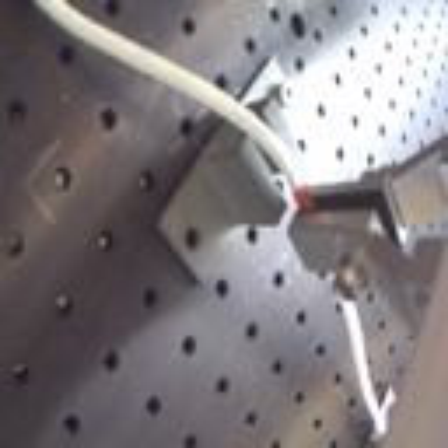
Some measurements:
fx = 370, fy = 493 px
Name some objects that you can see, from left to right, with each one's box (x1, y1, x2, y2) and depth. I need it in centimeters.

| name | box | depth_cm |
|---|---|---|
| white cable | [35, 0, 301, 189] | 12.4 |
| gray metal bracket | [158, 60, 287, 280] | 14.7 |

